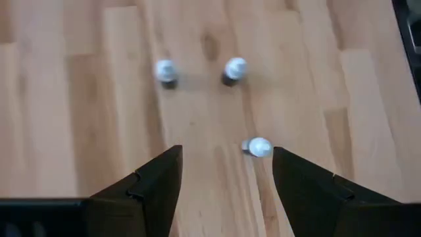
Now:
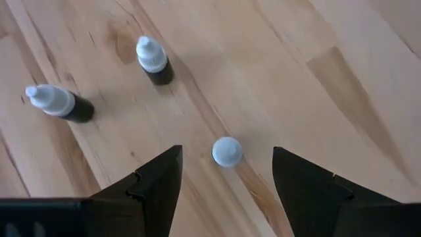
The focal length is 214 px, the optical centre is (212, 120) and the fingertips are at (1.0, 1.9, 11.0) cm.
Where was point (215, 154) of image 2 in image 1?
[252, 146]
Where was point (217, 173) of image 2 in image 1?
[241, 158]
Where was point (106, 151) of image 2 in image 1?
[175, 115]
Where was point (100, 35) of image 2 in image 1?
[198, 33]
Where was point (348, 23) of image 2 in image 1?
[361, 95]
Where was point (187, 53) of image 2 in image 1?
[251, 71]
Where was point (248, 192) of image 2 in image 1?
[257, 185]
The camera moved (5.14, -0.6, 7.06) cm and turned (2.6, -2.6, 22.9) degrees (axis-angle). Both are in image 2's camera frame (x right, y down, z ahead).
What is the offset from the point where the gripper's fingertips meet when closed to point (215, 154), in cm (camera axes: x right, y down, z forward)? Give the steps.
Match in image 1: (252, 146)
Lens distortion: small
Without the rotation = (252, 146) rotated by (-2.6, 2.6, -22.9) degrees = (271, 136)
Shift in x = 271 - 215 = 56 px
Pixels from centre = 271 - 212 = 59 px
Depth = (focal length * move right - pixels from centre * move ahead) / shift = (214 * 5.14 - 59 * 7.06) / 56 = (1099.96 - 416.54) / 56 = 683.42 / 56 = 12.2 cm
Right of the camera = (x - centre x) * depth / focal length = (215 - 212) * 12.2 / 214 = 0.2 cm
Down from the camera = (y - centre y) * depth / focal length = (154 - 120) * 12.2 / 214 = 1.9 cm
From the fingertips = (right, down, depth) - fingertips = (0.2, 1.9, 12.2) - (1.0, 1.9, 11.0) = (-0.8, 0.0, 1.2) cm
Between the fingers? maybe
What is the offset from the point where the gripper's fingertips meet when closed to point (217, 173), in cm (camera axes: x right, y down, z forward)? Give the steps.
Match in image 1: (241, 158)
Lens distortion: small
Without the rotation = (241, 158) rotated by (-2.6, 2.6, -22.9) degrees = (266, 152)
Shift in x = 266 - 217 = 49 px
Pixels from centre = 266 - 212 = 54 px
Depth = (focal length * move right - pixels from centre * move ahead) / shift = (214 * 5.14 - 54 * 7.06) / 49 = (1099.96 - 381.24) / 49 = 718.72 / 49 = 14.7 cm
Right of the camera = (x - centre x) * depth / focal length = (217 - 212) * 14.7 / 214 = 0.3 cm
Down from the camera = (y - centre y) * depth / focal length = (173 - 120) * 14.7 / 214 = 3.6 cm
From the fingertips = (right, down, depth) - fingertips = (0.3, 3.6, 14.7) - (1.0, 1.9, 11.0) = (-0.7, 1.7, 3.7) cm
Between the fingers? no
